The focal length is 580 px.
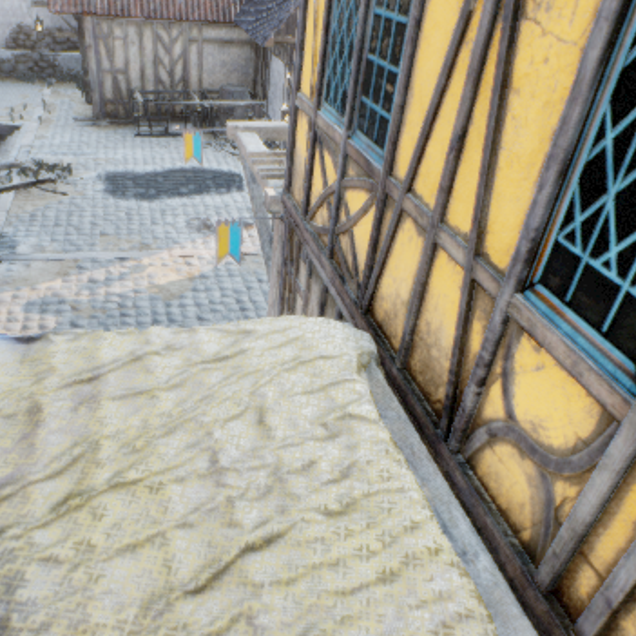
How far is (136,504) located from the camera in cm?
241

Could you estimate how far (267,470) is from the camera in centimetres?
269

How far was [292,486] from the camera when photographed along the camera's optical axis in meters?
2.62

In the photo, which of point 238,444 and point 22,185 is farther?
point 22,185

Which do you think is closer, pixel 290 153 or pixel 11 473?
pixel 11 473

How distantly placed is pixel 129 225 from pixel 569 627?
1178 cm

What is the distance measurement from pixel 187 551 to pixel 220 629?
37 centimetres

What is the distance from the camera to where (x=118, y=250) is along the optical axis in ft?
37.2

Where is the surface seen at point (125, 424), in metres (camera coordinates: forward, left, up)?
(2.83, 0.98, -0.55)

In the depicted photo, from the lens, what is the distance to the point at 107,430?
9.12ft

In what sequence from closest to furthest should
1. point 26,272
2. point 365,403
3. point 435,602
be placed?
point 435,602 < point 365,403 < point 26,272

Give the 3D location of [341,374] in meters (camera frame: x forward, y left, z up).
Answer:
(3.39, -0.13, -0.34)

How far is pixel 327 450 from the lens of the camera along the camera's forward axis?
9.32 feet

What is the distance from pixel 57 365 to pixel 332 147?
2689 mm

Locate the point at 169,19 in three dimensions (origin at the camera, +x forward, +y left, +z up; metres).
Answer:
(18.01, 4.50, 8.80)

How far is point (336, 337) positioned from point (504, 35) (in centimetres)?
186

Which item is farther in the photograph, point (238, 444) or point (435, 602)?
point (238, 444)

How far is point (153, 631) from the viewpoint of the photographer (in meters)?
1.94

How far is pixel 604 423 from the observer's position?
2076 millimetres

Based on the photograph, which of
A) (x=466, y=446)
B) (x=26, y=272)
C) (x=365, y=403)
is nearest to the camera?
(x=466, y=446)

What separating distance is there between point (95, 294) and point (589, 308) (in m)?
9.08

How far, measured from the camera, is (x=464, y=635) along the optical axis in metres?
2.09

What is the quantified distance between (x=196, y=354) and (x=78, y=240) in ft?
30.4
